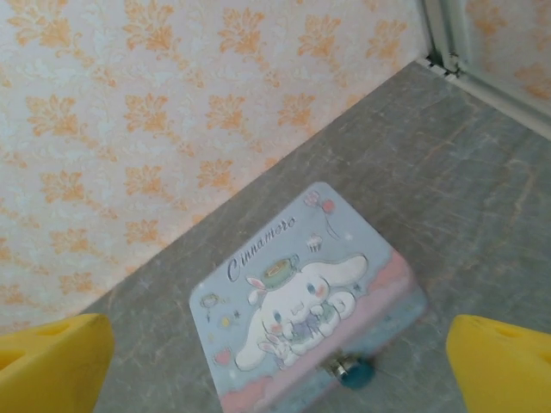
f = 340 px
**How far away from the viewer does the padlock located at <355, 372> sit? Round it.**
around 26 cm

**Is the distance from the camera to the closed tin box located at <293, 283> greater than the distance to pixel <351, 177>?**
no

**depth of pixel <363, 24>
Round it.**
around 41 cm

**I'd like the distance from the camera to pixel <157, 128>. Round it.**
around 40 cm

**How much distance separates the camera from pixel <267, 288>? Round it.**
around 28 cm

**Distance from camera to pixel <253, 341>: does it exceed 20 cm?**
yes

